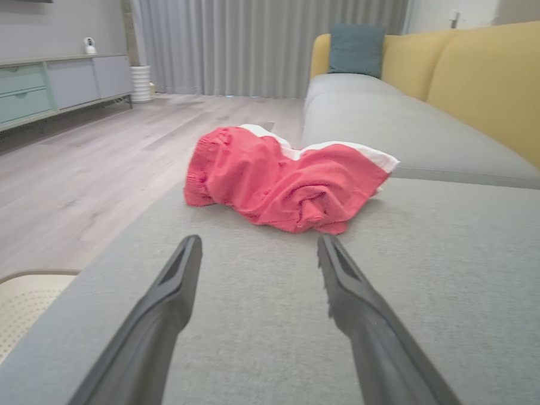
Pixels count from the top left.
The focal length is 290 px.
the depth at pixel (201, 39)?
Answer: Roughly 364.1 centimetres.
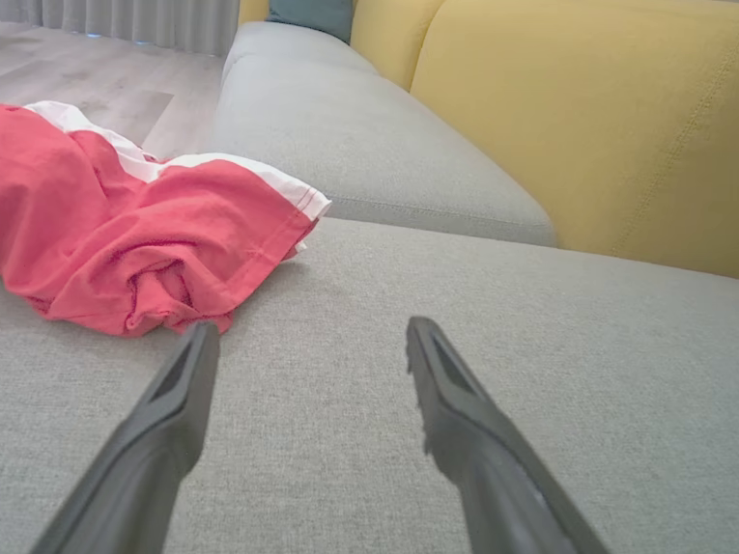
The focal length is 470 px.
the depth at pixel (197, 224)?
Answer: Roughly 27.9 centimetres.
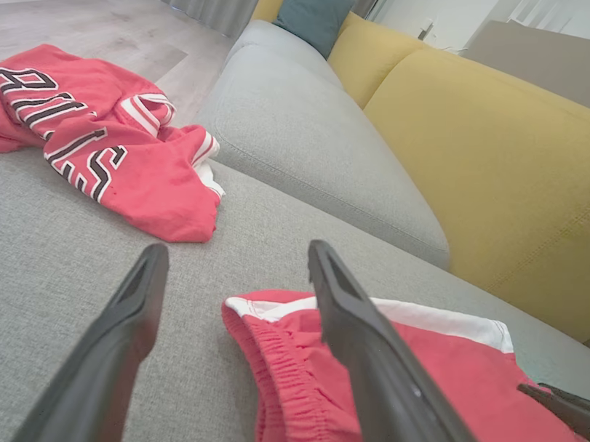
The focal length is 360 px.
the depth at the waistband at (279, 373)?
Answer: Roughly 16.7 centimetres.
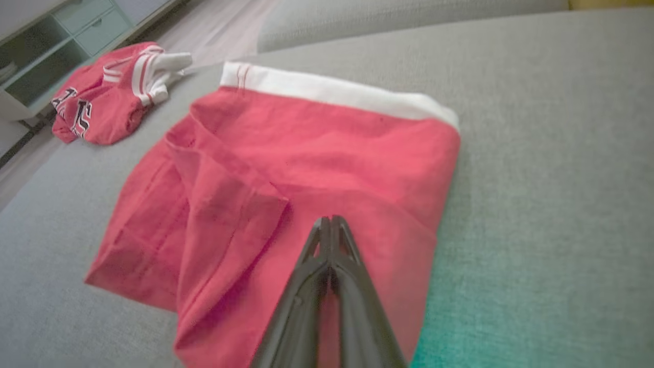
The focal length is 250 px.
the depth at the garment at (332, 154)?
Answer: Roughly 12.6 centimetres.
